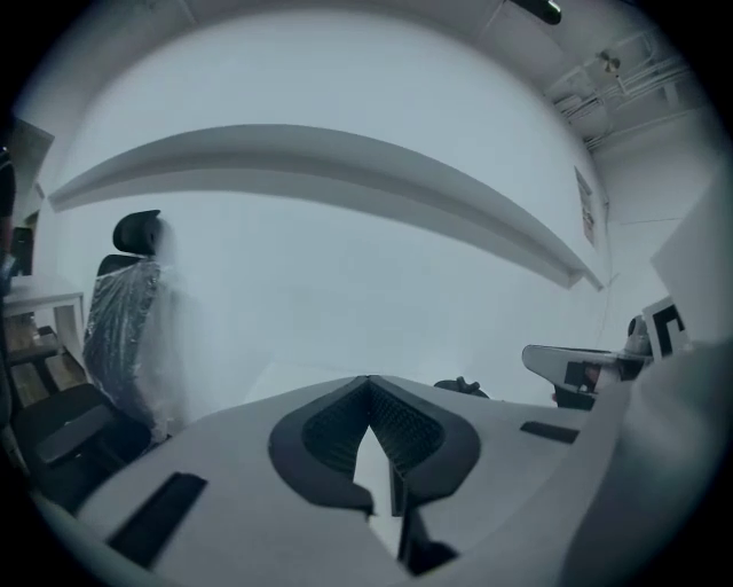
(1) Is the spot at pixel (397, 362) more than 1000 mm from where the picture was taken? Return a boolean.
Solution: false
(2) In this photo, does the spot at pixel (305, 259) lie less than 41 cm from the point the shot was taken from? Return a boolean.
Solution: false
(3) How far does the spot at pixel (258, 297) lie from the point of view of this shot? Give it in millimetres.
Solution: 533 mm
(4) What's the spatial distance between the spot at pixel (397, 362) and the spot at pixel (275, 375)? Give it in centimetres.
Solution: 44.7 cm
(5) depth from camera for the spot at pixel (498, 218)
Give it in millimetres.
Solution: 642 mm
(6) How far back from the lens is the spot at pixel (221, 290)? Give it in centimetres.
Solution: 50.4 cm
